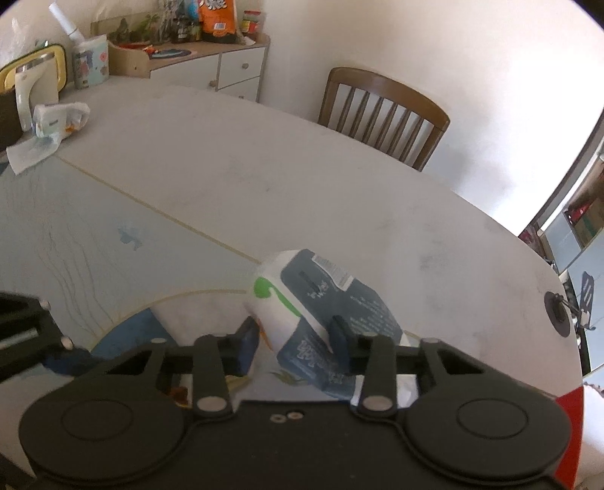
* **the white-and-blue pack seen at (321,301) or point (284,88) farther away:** point (284,88)
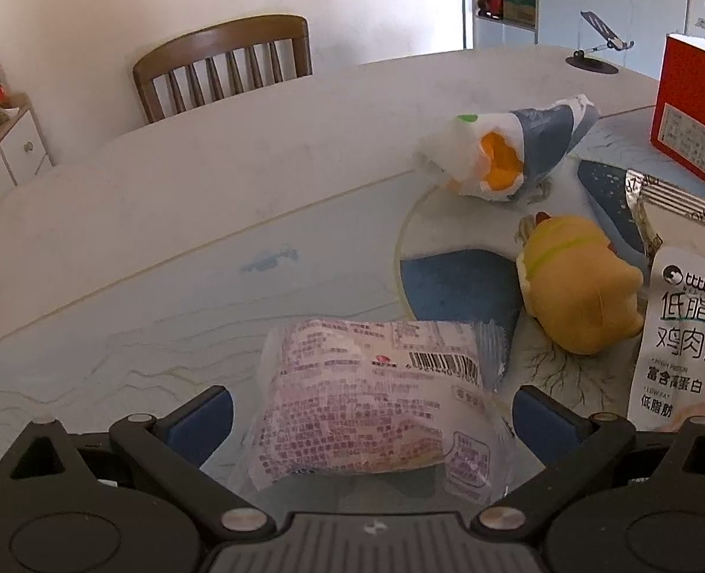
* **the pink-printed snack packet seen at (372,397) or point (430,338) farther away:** point (430,338)
